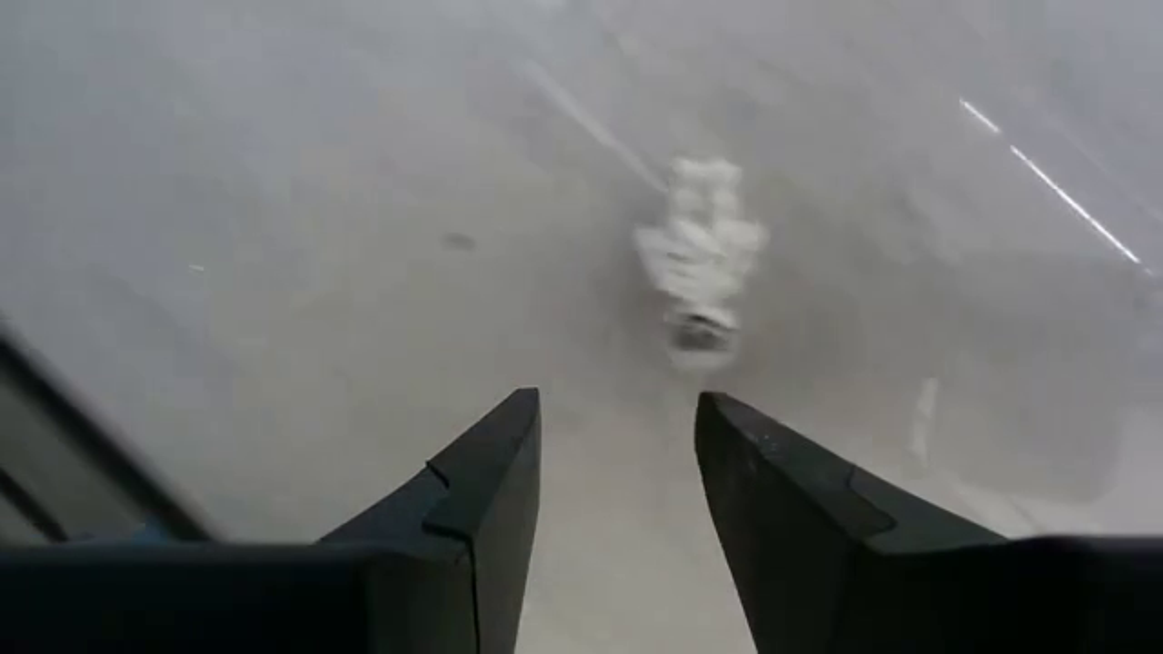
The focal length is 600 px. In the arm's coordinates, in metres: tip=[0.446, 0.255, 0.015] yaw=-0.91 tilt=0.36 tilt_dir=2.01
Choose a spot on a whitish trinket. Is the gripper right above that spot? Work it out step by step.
Whitish trinket: pixel (700, 255)
Spot straight below the gripper: (645, 411)
Error right in the image ≈ 0.010 m
Error up in the image ≈ 0.032 m
Image right, in the arm's axes = (cos(yaw), sin(yaw)) = (cos(-0.91), sin(-0.91)) = (0.614, -0.790)
Image up, in the arm's axes = (-sin(yaw), cos(yaw)) = (0.790, 0.614)
Move = error right · image right + error up · image up = 0.010 · (0.614, -0.790) + 0.032 · (0.790, 0.614) = (0.031, 0.012) m
New position = tip + move = (0.446, 0.255) + (0.031, 0.012) = (0.477, 0.267) m
Distance to move = √(0.031² + 0.012²) = 0.033 m
Lined up (within 0.02 m)? 0.033 ≥ 0.02, so no
